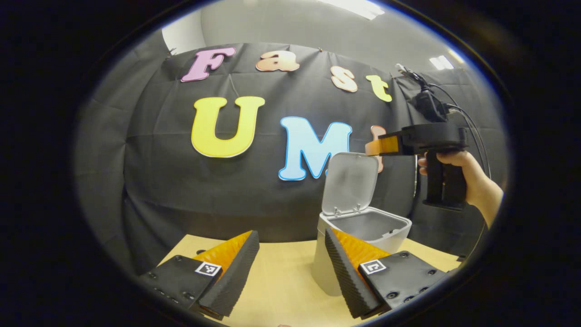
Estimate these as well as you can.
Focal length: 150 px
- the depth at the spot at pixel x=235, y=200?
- 26.2 in
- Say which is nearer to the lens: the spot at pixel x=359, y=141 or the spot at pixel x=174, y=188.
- the spot at pixel x=174, y=188
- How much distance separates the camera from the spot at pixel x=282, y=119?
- 27.8 in
